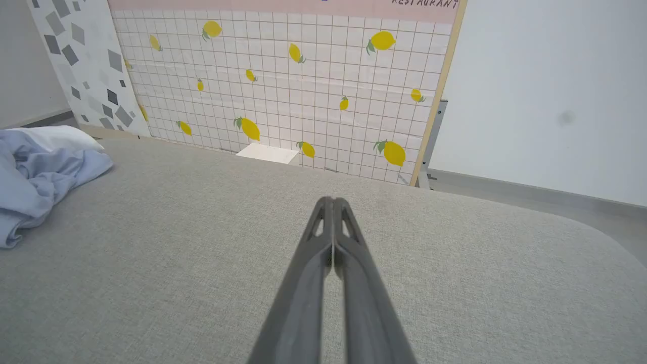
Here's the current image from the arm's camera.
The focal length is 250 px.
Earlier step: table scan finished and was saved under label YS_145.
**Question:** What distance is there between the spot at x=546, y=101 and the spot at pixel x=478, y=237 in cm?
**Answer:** 87.7 centimetres

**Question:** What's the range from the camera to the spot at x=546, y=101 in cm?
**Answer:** 86.9 centimetres

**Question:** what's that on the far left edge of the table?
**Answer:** It's a crumpled pale blue and white cloth.

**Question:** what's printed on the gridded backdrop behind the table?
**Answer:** Yellow lemons with green leaves

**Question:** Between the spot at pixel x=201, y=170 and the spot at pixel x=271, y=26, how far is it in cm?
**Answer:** 62.0 centimetres

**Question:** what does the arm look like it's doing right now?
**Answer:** The gripper is hovering closed over a mostly empty table, with no clear task underway.

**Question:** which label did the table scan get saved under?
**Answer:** YS_145

